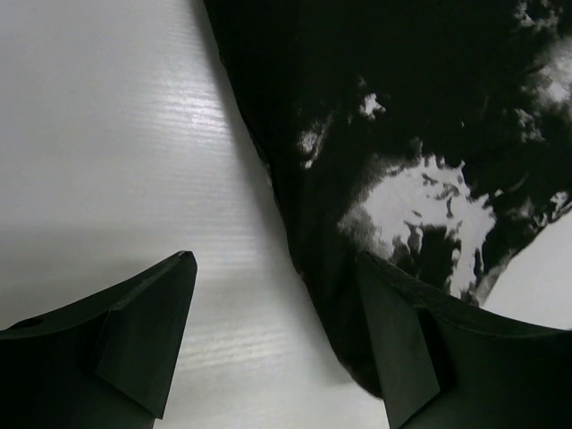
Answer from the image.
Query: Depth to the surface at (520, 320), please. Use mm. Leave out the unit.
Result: 300
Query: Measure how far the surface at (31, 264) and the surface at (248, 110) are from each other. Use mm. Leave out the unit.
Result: 129
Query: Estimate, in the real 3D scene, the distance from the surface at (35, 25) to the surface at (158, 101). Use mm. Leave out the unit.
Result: 59
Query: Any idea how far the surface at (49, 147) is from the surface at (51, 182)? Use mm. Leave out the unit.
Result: 16
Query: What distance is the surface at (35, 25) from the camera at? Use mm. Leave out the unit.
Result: 157
